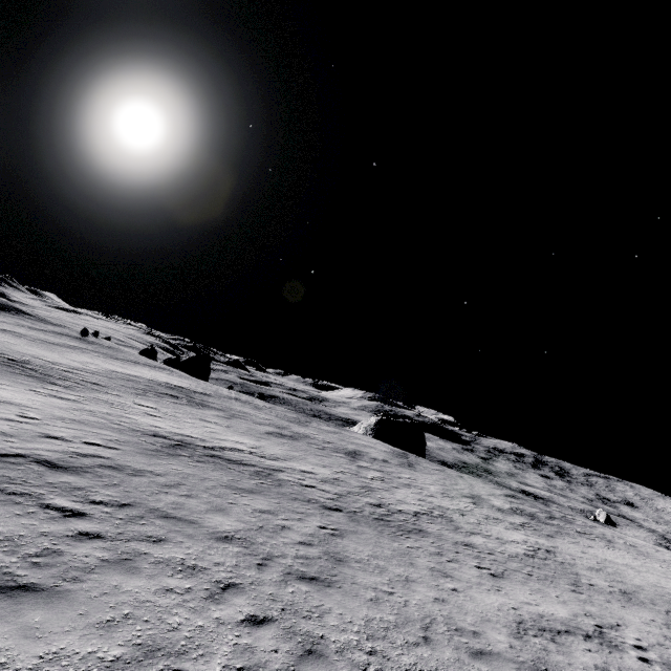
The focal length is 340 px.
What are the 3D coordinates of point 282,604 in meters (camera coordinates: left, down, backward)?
(1.12, 5.69, -7.10)

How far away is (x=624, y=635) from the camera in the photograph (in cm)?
1110

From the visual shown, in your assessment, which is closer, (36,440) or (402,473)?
(36,440)

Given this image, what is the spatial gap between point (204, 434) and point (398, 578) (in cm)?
1546

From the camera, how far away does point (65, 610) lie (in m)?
5.21

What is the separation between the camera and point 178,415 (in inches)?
992

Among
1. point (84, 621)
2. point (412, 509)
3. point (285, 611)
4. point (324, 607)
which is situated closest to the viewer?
point (84, 621)

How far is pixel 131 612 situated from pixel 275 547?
4474 mm

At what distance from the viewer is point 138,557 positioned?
7.12 meters

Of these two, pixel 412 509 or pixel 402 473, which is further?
pixel 402 473

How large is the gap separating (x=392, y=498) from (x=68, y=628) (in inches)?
707

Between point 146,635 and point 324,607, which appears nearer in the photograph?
point 146,635

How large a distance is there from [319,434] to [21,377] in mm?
27729

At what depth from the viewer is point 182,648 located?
17.1ft

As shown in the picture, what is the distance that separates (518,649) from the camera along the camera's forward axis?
27.2ft

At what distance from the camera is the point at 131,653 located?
15.9ft

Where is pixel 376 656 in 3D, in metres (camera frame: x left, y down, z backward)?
(-0.80, 6.17, -6.44)

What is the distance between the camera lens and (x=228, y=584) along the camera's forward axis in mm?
7176

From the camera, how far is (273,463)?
19.5 meters

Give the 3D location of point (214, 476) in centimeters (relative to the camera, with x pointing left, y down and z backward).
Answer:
(504, 587, -1396)

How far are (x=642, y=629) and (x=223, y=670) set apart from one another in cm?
1560

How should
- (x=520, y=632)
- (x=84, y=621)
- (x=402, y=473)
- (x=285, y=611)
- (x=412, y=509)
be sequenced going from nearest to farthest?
(x=84, y=621) → (x=285, y=611) → (x=520, y=632) → (x=412, y=509) → (x=402, y=473)

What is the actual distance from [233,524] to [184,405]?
914 inches
